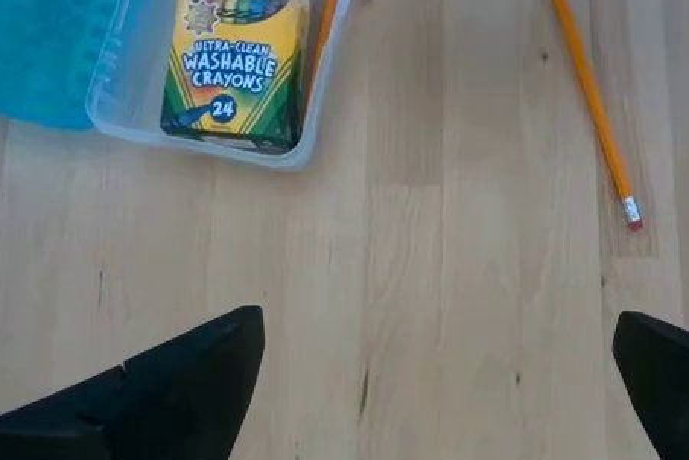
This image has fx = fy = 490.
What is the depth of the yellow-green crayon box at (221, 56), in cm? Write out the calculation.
True size ≈ 7.4 cm
Endpoints: (171, 52), (301, 63)
Size in pixels = √((301 - 171)² + (63 - 52)²) = 130 px
Depth = focal length × true size / size in pixels = 490 × 7.4 / 130 = 27.9 cm
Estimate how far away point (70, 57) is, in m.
0.303
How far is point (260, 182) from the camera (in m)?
0.304
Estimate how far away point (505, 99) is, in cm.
30.6
